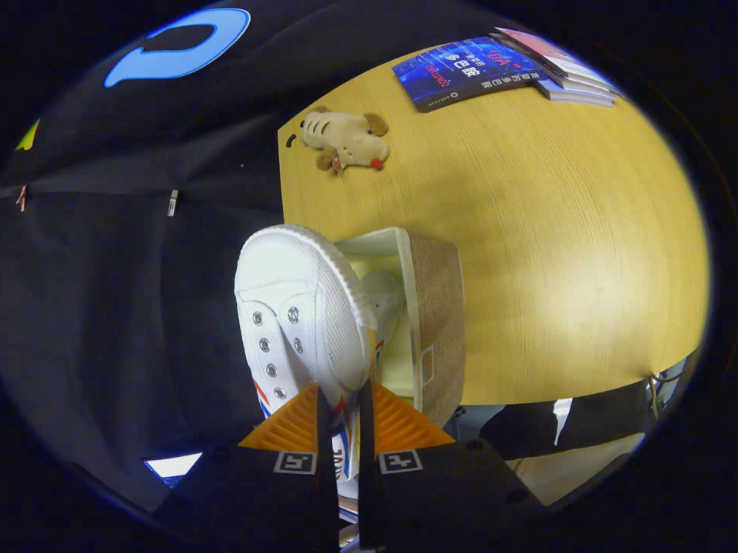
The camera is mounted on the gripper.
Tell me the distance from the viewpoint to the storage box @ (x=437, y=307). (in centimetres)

Around 23.6 centimetres.

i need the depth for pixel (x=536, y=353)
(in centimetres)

27.9 centimetres, roughly.

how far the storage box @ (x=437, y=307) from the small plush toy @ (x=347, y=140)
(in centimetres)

About 36.0 centimetres, straight-line.

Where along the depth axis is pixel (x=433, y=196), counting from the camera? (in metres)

I'd estimate 0.367 metres.

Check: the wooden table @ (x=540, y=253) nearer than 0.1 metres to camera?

no

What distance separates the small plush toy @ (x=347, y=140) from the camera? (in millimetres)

The small plush toy @ (x=347, y=140) sits about 385 millimetres away.

